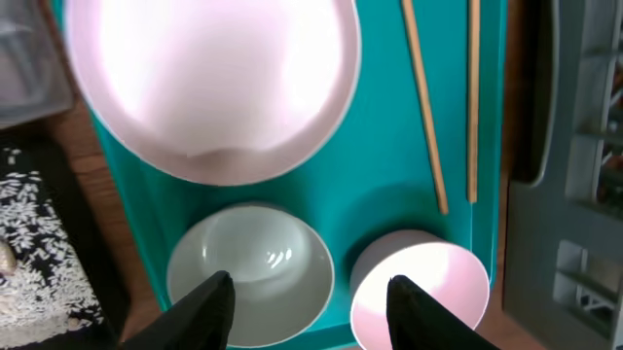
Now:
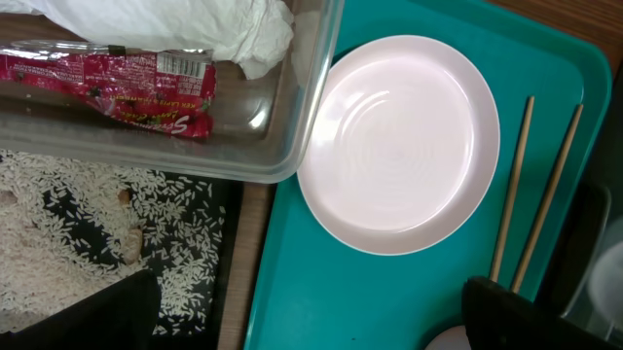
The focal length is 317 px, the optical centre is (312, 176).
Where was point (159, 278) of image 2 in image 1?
[52, 278]
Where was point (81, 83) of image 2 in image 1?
out of view
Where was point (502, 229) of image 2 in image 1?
[423, 99]
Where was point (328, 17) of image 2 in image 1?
out of view
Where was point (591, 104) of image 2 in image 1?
out of view
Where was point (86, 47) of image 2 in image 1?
out of view
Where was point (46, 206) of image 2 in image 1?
out of view
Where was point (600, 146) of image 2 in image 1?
out of view
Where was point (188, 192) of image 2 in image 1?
[27, 186]
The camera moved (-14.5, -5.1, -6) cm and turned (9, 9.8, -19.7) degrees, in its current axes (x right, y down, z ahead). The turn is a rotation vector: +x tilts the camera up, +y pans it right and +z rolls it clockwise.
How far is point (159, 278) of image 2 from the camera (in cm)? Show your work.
Match in image 1: (52, 278)
Lens distortion: small
With the camera's turn undone = (52, 278) rotated by (-9, -9.8, 19.7) degrees = (-106, 231)
Shift in x = -106 - 159 = -265 px
Pixels from centre = -106 - 312 = -418 px
Depth = (focal length * move right - pixels from centre * move ahead) / shift = (317 * (-14.5) - (-418) * (-6)) / (-265) = (-4596.5 - 2508) / (-265) = -7104.5 / (-265) = 26.8 cm
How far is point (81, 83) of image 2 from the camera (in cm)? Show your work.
Match in image 1: out of view, so can't triangulate
Depth ~ 20.4 cm
